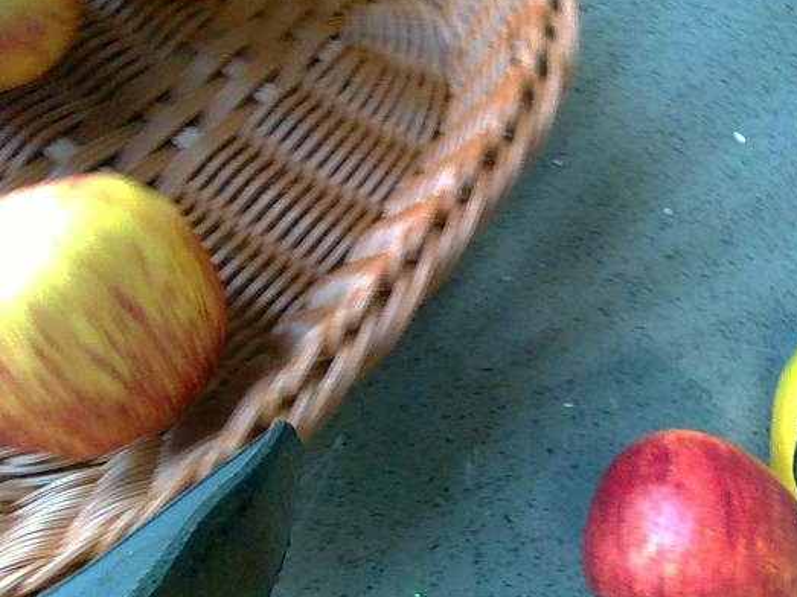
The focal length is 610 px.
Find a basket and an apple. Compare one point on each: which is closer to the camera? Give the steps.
Basket: pixel (337, 113), depth ≈ 23.8 cm
Apple: pixel (113, 303), depth ≈ 14.5 cm
Compare the depths: 14.5 < 23.8
Closer to the camera: apple
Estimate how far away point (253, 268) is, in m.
0.218
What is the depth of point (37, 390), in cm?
13.7
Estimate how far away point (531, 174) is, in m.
0.272
